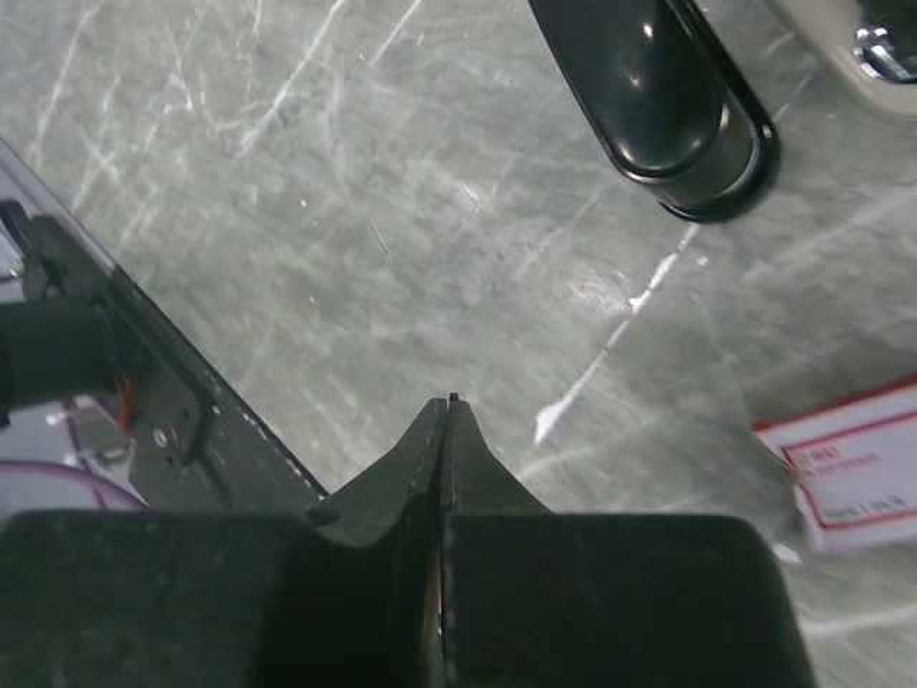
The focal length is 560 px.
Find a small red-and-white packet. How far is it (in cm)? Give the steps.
Pixel: (848, 452)
Endpoints: (834, 403), (875, 543)
Apparent size = √((875 - 834)² + (543 - 403)²) = 146 px
Physical size ≈ 4.1 cm
Distance from the camera = focal length × physical size / apparent size = 560 × 4.1 / 146 = 15.7 cm
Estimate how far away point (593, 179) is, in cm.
18.8
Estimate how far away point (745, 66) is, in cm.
16.0
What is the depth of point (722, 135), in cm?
12.2
